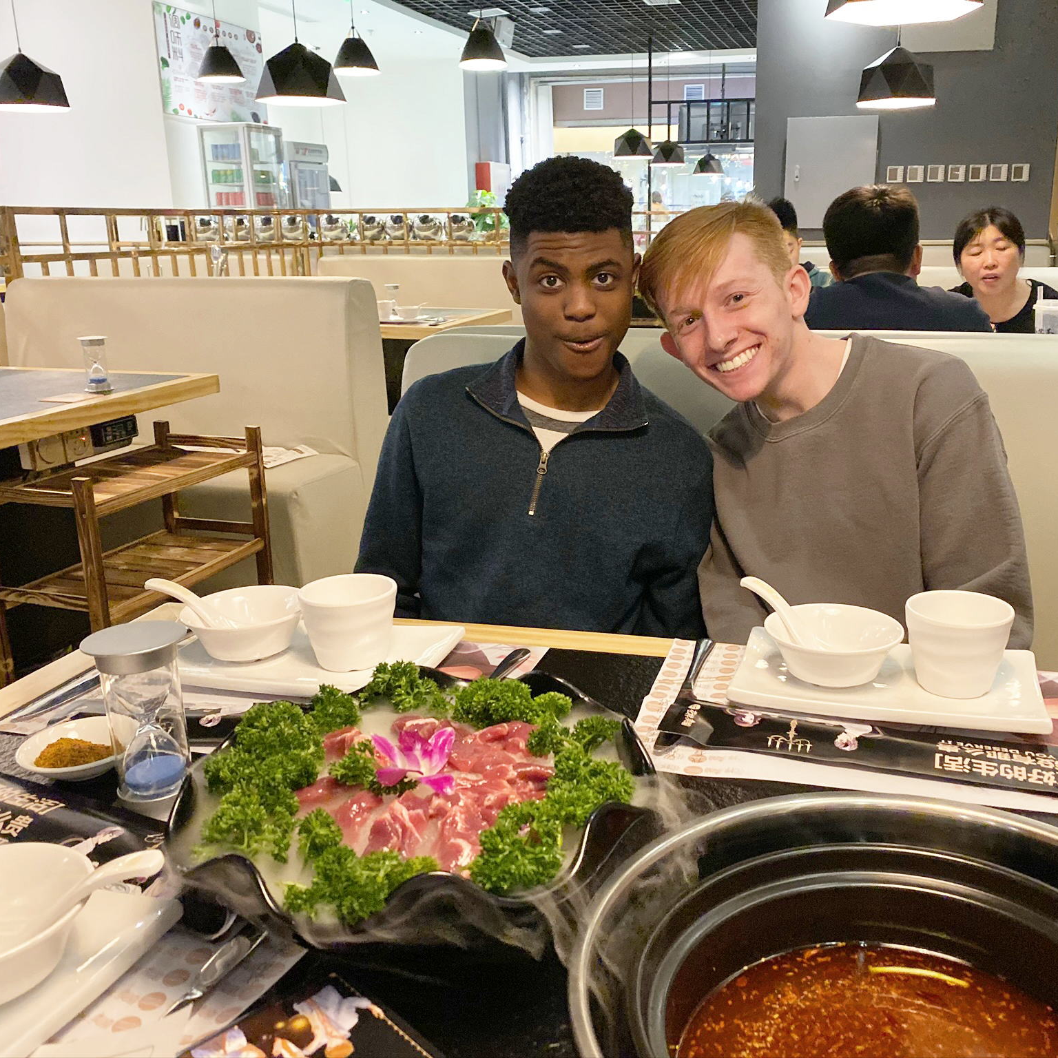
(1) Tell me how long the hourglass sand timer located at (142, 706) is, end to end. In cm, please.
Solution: The maximum extent of the hourglass sand timer located at (142, 706) is roughly 13.3 cm.
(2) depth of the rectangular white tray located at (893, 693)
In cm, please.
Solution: The rectangular white tray located at (893, 693) lies at roughly 112.2 cm from the camera.
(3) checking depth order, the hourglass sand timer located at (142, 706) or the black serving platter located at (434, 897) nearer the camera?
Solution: Between the hourglass sand timer located at (142, 706) and the black serving platter located at (434, 897), the one more in the foreground is the black serving platter.
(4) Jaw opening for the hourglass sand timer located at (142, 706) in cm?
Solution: Measured across, the hourglass sand timer located at (142, 706) comes to 5.7 cm.
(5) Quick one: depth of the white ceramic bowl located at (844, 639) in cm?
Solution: In this image, the depth of the white ceramic bowl located at (844, 639) is roughly 117.5 cm.
